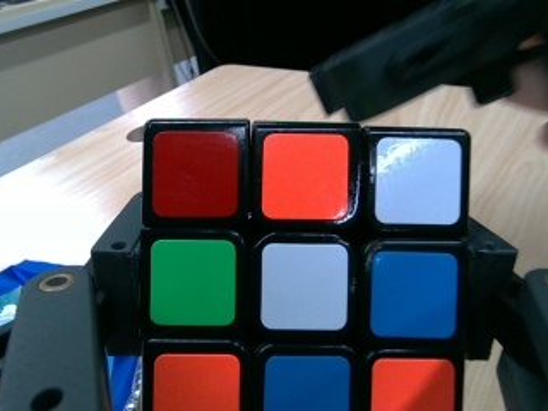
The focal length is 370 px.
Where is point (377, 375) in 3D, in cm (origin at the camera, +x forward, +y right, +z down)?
(7.2, 1.9, 3.2)

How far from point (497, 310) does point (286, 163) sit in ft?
0.167

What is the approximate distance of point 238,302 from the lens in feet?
0.237

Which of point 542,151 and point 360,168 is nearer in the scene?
point 360,168

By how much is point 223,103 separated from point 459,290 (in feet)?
1.557

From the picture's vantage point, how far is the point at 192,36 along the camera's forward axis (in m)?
1.387

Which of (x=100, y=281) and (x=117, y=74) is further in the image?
(x=117, y=74)

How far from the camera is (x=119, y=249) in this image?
73mm

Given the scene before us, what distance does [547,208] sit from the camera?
28.0 cm

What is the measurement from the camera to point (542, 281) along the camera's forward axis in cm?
7.2

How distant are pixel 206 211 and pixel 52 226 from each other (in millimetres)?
311

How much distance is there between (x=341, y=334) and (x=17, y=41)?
1623 millimetres

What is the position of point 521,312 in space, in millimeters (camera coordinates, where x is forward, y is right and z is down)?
(70, 44, 19)

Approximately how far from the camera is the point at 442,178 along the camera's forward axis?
0.075 meters

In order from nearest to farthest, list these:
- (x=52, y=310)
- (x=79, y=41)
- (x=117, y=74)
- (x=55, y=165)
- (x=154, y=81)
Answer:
(x=52, y=310) → (x=55, y=165) → (x=79, y=41) → (x=117, y=74) → (x=154, y=81)

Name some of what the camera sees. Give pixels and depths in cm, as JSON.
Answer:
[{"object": "colour-puzzle cube", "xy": [305, 264], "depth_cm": 7.2}]

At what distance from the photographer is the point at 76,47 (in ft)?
4.664

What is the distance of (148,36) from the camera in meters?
1.658
